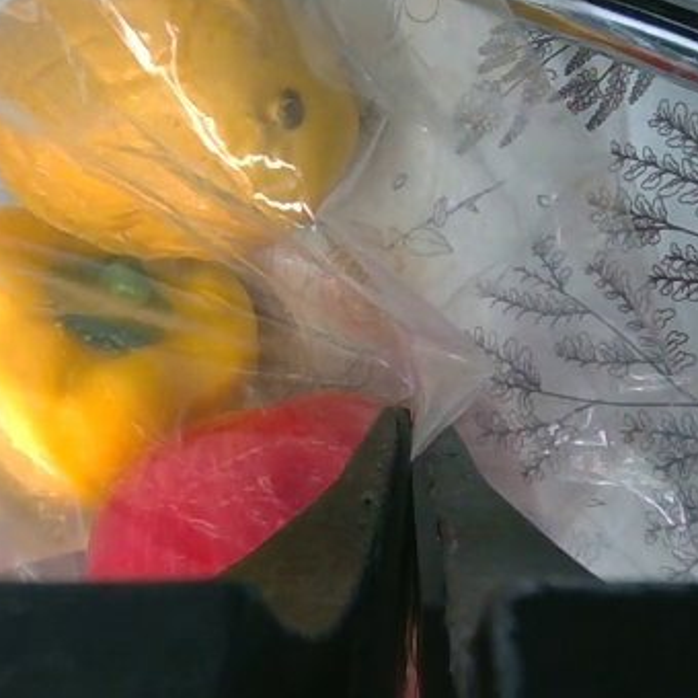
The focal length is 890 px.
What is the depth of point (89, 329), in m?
0.178
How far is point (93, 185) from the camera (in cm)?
16.5
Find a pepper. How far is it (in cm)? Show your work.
Pixel: (81, 345)
Opposite edges: (40, 498), (109, 253)
Size in pixels = √((109 - 40)² + (498 - 253)²) = 255 px
Actual size ≈ 5.2 cm
Depth = focal length × actual size / size in pixels = 890 × 5.2 / 255 = 18.1 cm
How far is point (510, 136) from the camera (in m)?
0.172
